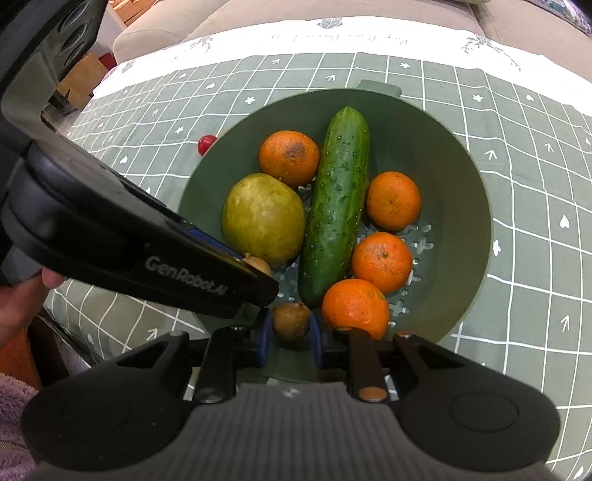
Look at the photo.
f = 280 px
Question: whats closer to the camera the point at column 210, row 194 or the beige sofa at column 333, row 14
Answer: the point at column 210, row 194

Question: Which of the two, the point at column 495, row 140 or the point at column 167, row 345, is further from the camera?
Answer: the point at column 495, row 140

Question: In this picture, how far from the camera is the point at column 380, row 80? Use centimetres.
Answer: about 28.4 centimeters

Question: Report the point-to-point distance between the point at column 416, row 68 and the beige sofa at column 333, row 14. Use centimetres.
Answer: about 25.0 centimeters

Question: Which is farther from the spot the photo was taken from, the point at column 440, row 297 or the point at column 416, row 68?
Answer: the point at column 416, row 68

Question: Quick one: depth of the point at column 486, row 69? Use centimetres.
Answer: about 25.8 centimeters

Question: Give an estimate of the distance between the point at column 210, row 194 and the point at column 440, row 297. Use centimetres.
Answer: about 17.4 centimeters

